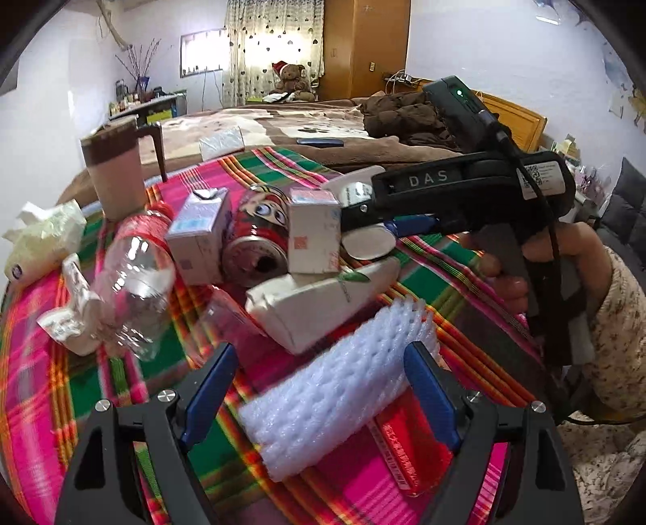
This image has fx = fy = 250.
The distance from the camera to the white paper bag seen at (318, 299) is 0.131 m.
Of the lidded mug seen at (117, 174) and the small carton seen at (312, 234), the one sitting further away is the lidded mug.
The camera is separated from the red pack seen at (407, 440) by 0.112 m.
For the surface at (253, 105) versus the red can seen at (254, 234), closer to the camera is the red can seen at (254, 234).
The z-distance from the camera to the surface at (303, 118) is 1.131 m.
The distance from the camera to the surface at (299, 118) is 1.110 m.
From the lens, the surface at (186, 388) is about 0.075 m away.
